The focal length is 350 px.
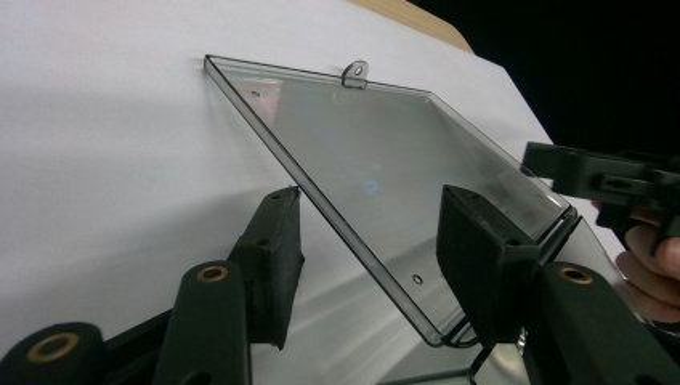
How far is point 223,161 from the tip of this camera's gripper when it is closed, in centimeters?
5.3

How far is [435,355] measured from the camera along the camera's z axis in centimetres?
14.0

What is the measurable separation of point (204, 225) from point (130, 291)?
2.7cm

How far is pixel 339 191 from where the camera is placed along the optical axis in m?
0.150

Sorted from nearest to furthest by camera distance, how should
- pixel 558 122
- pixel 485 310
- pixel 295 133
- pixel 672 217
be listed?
pixel 485 310
pixel 295 133
pixel 672 217
pixel 558 122

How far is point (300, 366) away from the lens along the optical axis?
0.102 metres

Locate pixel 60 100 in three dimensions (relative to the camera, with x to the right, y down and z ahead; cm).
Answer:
(-7.6, -2.5, 9.4)

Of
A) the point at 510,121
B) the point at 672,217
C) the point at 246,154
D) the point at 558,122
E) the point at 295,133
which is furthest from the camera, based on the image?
the point at 558,122

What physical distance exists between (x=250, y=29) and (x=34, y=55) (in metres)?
0.089

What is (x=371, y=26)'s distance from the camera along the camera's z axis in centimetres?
26.1

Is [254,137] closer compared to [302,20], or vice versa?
[254,137]

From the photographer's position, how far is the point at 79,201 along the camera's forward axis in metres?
0.085

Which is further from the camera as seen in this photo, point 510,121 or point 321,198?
point 510,121

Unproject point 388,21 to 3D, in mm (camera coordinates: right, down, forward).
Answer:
(41, -143, 291)

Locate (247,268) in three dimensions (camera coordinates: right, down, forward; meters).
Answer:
(-0.017, 0.014, 0.064)

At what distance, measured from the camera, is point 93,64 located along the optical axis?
104 millimetres

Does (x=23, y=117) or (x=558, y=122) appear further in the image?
(x=558, y=122)

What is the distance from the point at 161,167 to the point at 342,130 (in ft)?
0.298

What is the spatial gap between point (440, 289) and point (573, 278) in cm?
10.0

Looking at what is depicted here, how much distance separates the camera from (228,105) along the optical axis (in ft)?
0.433

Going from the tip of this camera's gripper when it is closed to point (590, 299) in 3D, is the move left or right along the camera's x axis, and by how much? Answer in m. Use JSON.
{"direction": "right", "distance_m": 0.031}

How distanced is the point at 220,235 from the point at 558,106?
1.150 metres

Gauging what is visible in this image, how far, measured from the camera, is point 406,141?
21.0 centimetres

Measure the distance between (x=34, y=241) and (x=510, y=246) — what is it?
100 millimetres

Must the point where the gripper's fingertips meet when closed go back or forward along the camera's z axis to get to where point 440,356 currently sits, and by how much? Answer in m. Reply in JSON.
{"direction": "forward", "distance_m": 0.027}

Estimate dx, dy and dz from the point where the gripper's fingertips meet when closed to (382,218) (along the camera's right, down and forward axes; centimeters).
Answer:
(1.0, 0.5, 4.7)

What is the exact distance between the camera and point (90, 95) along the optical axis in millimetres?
99
